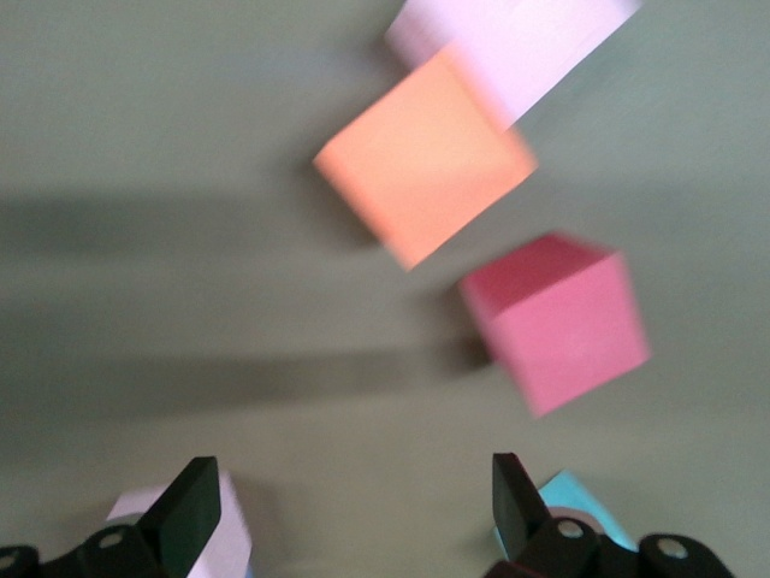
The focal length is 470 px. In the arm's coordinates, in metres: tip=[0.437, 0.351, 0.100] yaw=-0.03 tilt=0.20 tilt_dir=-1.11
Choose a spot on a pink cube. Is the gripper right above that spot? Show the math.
Pink cube: pixel (225, 554)
Spot straight below the gripper: (348, 343)
Offset right in the picture ≈ -0.073 m
Offset up in the picture ≈ -0.105 m
Picture right, in the arm's axes = (cos(yaw), sin(yaw)) = (cos(-0.03), sin(-0.03)) = (1.000, -0.030)
Picture up, in the arm's axes = (-sin(yaw), cos(yaw)) = (0.030, 1.000)
Move = offset right × picture right + offset up × picture up = -0.073 × (1.000, -0.030) + (-0.105) × (0.030, 1.000) = (-0.076, -0.103) m
New position = tip + move = (0.437, 0.351) + (-0.076, -0.103) = (0.361, 0.248) m
Distance to move = √((-0.076)² + (-0.103)²) = 0.128 m
Lined up (within 0.02 m)? 0.128 ≥ 0.02, so no
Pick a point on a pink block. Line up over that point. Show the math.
Pink block: pixel (551, 306)
Spot straight below the gripper: (348, 343)
Offset right in the picture ≈ 0.090 m
Offset up in the picture ≈ 0.037 m
Picture right, in the arm's axes = (cos(yaw), sin(yaw)) = (cos(-0.03), sin(-0.03)) = (1.000, -0.030)
Picture up, in the arm's axes = (-sin(yaw), cos(yaw)) = (0.030, 1.000)
Move = offset right × picture right + offset up × picture up = 0.090 × (1.000, -0.030) + 0.037 × (0.030, 1.000) = (0.091, 0.034) m
New position = tip + move = (0.437, 0.351) + (0.091, 0.034) = (0.528, 0.385) m
Distance to move = √(0.091² + 0.034²) = 0.097 m
Lined up before moving (within 0.02 m)? 0.097 ≥ 0.02, so no
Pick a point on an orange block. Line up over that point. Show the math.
Orange block: pixel (428, 157)
Spot straight below the gripper: (348, 343)
Offset right in the picture ≈ 0.034 m
Offset up in the picture ≈ 0.102 m
Picture right, in the arm's axes = (cos(yaw), sin(yaw)) = (cos(-0.03), sin(-0.03)) = (1.000, -0.030)
Picture up, in the arm's axes = (-sin(yaw), cos(yaw)) = (0.030, 1.000)
Move = offset right × picture right + offset up × picture up = 0.034 × (1.000, -0.030) + 0.102 × (0.030, 1.000) = (0.037, 0.101) m
New position = tip + move = (0.437, 0.351) + (0.037, 0.101) = (0.474, 0.452) m
Distance to move = √(0.037² + 0.101²) = 0.108 m
Lined up before moving (within 0.02 m)? 0.108 ≥ 0.02, so no
